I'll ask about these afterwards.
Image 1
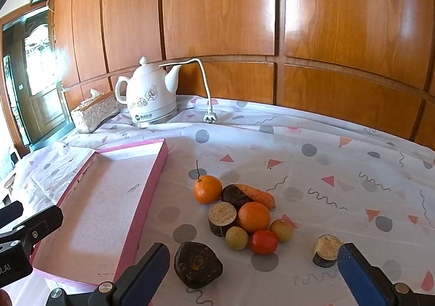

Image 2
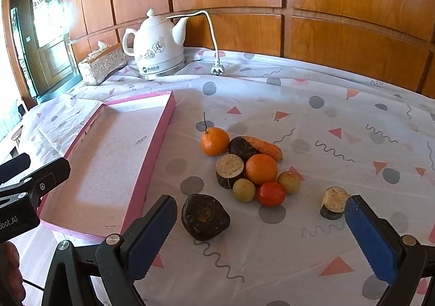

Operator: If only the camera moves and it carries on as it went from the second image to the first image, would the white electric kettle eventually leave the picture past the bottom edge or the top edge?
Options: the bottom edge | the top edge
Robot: the bottom edge
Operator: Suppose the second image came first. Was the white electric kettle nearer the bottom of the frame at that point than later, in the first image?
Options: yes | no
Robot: no
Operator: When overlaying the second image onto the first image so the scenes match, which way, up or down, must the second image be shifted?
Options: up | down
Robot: down
